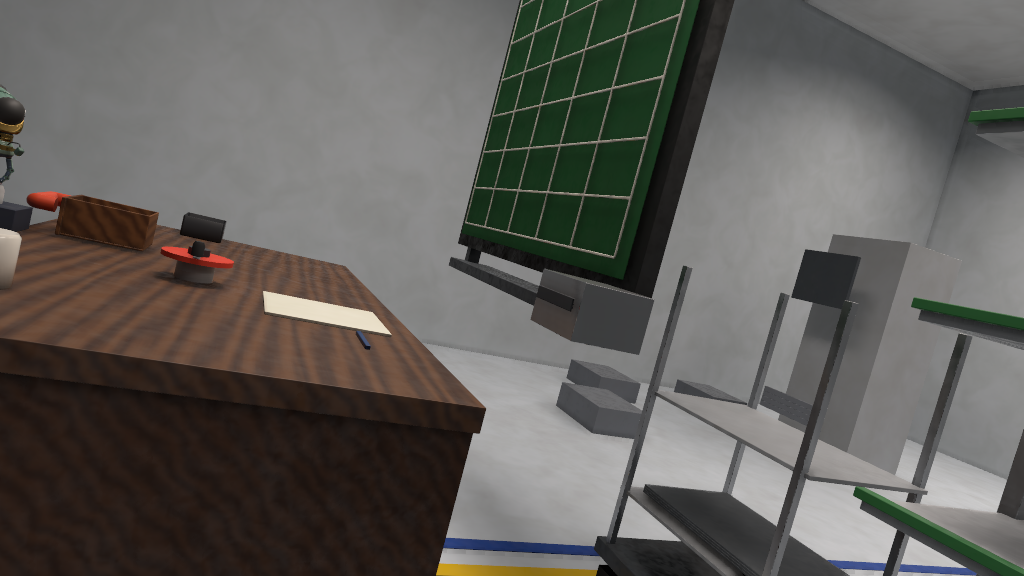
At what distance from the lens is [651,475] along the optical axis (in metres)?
3.65

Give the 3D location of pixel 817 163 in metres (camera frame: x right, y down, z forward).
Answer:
(3.328, -1.356, 7.083)

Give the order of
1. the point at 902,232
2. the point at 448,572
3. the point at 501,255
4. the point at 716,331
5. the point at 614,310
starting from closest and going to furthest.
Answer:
1. the point at 614,310
2. the point at 448,572
3. the point at 501,255
4. the point at 716,331
5. the point at 902,232

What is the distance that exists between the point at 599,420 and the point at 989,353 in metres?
5.37

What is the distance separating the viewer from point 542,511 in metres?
2.76

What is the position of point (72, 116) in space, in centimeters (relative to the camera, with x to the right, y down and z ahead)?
(-307.8, -120.1, 455.4)

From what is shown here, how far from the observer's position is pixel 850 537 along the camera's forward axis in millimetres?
3481

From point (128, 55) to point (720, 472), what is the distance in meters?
4.94

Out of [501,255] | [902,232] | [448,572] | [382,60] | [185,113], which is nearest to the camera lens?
[448,572]

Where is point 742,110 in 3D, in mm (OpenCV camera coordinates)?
(2343, -1804, 6610)

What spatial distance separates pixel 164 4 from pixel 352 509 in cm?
478.4

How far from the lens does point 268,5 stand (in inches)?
192.44

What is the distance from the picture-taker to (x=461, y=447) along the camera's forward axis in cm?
121.0

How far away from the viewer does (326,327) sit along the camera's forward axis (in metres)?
1.52

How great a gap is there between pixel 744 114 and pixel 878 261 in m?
2.33

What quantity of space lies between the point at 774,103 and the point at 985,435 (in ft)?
13.65

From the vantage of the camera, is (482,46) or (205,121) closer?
(205,121)

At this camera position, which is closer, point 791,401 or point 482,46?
point 791,401

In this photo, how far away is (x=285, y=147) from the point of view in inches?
200.50

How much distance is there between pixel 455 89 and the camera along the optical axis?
550.6 centimetres

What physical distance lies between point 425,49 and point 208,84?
5.553 ft

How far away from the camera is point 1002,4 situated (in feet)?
18.95

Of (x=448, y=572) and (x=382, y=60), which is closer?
(x=448, y=572)
